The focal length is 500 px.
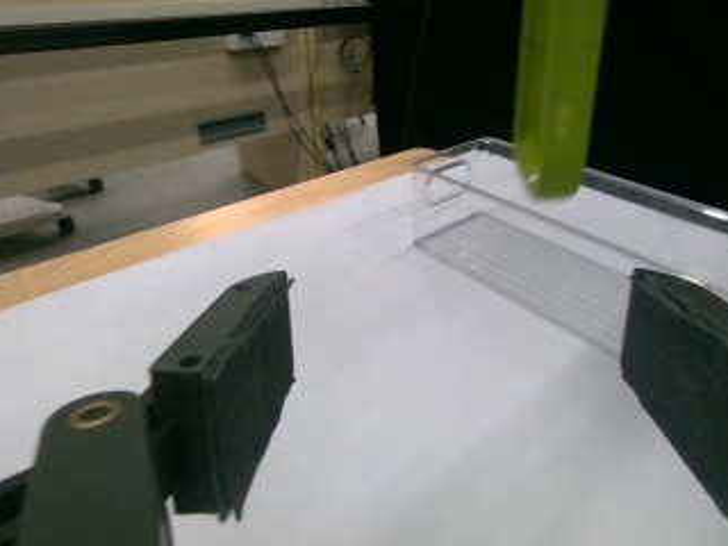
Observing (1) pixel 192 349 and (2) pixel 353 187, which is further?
(2) pixel 353 187

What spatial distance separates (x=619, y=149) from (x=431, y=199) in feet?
2.465

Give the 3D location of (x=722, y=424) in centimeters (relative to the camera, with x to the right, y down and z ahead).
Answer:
(5.5, 2.3, 7.1)

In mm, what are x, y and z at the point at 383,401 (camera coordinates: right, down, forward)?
(12, 73, 280)

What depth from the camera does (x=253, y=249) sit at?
1.405ft

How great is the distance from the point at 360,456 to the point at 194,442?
7.67 inches

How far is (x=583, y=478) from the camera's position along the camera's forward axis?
231 mm

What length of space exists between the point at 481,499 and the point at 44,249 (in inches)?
71.91

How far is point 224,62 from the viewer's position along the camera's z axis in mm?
1412

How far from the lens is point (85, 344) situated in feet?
1.096

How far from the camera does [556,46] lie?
0.127m

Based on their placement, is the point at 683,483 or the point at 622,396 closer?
the point at 683,483

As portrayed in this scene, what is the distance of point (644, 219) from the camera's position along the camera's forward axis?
0.352 m

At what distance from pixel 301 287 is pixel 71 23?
2.794 feet

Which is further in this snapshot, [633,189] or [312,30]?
[312,30]

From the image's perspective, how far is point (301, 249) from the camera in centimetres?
42.6

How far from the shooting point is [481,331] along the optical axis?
32.7cm
